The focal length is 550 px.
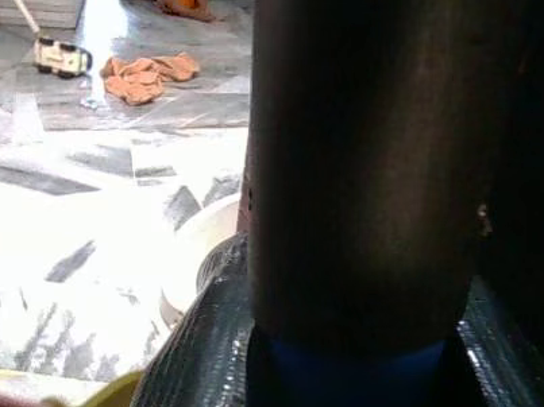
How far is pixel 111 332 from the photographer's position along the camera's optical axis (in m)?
1.039

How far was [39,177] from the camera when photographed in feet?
4.650

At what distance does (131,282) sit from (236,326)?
1.144 meters

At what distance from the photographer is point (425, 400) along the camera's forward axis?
0.064 m

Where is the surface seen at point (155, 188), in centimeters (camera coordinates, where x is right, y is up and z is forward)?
(-30.2, 4.0, 143.9)

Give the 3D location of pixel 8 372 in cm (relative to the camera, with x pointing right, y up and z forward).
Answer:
(-45.4, -29.2, 94.0)

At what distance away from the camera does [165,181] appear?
1474 mm

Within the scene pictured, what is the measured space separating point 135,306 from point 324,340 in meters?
1.095

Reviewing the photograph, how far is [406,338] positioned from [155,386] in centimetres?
2.8

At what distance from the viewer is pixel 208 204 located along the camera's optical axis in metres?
1.402

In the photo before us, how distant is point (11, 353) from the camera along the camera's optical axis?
97.2cm

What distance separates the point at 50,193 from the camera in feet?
4.494

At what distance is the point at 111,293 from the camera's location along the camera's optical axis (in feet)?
3.685

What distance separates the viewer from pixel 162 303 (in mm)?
1104

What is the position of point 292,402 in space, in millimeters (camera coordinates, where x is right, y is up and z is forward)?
(2, -22, 59)
